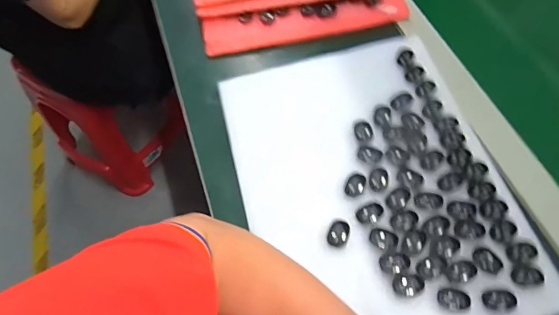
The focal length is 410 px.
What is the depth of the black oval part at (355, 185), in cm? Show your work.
Opposite edges: (354, 173), (354, 197)
True size: about 2.4 cm
Apparent size = 197 - 173 = 24 px
Depth = focal length * true size / apparent size = 410 * 2.4 / 24 = 41.0 cm
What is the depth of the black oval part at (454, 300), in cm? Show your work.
Opposite edges: (437, 295), (470, 304)
True size: about 3.0 cm
Apparent size = sqrt((470 - 437)^2 + (304 - 295)^2) = 34 px
Depth = focal length * true size / apparent size = 410 * 3.0 / 34 = 36.2 cm
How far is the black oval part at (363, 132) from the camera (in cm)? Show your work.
Opposite edges: (363, 121), (363, 142)
True size: about 2.3 cm
Apparent size = 142 - 121 = 21 px
Depth = focal length * true size / apparent size = 410 * 2.3 / 21 = 44.9 cm
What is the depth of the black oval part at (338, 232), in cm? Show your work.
Opposite edges: (337, 220), (337, 247)
True size: about 2.6 cm
Apparent size = 247 - 220 = 27 px
Depth = focal length * true size / apparent size = 410 * 2.6 / 27 = 39.5 cm
